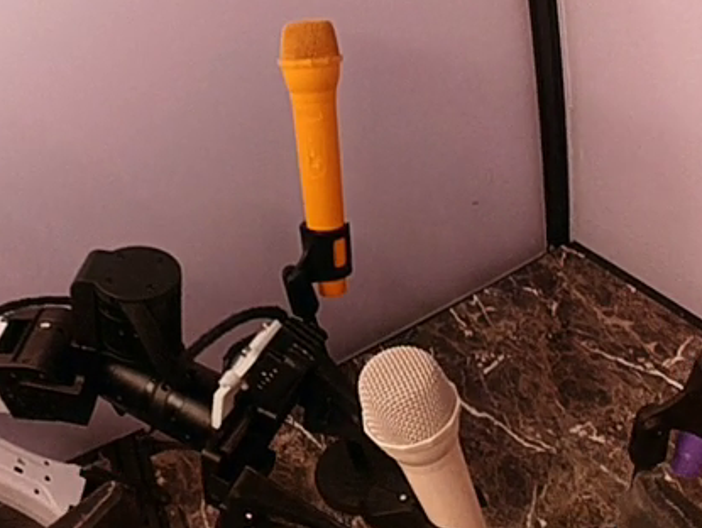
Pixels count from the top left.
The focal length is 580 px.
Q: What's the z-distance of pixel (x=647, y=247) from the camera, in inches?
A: 30.0 inches
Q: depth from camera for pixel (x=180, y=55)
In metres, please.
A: 0.575 metres
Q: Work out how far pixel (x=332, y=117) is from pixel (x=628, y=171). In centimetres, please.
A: 49.9 centimetres
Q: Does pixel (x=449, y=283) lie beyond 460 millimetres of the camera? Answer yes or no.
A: yes
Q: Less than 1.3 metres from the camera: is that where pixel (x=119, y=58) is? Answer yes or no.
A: yes
